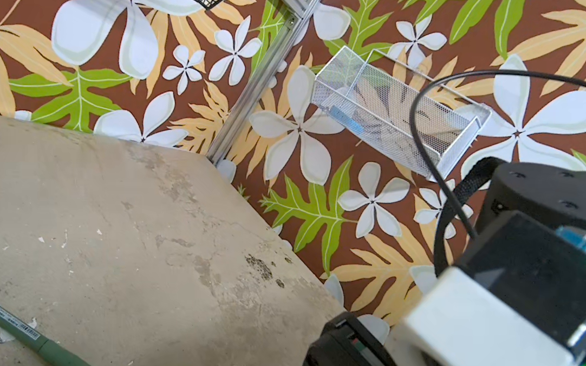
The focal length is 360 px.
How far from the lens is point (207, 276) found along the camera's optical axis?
50.0 cm

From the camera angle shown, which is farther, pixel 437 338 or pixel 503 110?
pixel 503 110

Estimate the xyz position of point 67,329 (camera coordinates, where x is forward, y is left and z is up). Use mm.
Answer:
(304, 203, -123)

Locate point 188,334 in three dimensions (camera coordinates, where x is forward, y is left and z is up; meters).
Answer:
(0.392, 0.119, -0.160)

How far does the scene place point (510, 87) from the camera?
2.201ft

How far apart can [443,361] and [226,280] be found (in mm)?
466

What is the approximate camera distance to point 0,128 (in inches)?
18.12

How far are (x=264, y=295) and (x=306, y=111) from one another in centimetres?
44.2

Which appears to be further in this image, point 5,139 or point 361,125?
point 361,125

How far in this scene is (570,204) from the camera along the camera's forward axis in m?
0.165

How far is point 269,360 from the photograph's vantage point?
446mm

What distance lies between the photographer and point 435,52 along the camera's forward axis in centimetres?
73.2

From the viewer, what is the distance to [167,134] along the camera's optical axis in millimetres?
795

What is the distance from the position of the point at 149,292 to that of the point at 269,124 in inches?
22.33

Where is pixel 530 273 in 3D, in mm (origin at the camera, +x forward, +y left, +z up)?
(91, -56, -21)

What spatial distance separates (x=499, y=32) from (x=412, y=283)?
0.448 meters

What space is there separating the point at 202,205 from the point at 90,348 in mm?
374

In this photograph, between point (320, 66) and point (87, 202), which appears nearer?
point (87, 202)

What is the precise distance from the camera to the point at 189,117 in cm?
81.5

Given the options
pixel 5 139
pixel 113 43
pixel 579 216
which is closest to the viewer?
pixel 579 216

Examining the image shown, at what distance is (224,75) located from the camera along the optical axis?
2.686 ft

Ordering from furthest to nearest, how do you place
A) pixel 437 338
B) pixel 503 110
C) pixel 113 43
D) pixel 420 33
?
1. pixel 420 33
2. pixel 503 110
3. pixel 113 43
4. pixel 437 338

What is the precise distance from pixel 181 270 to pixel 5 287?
0.205 metres
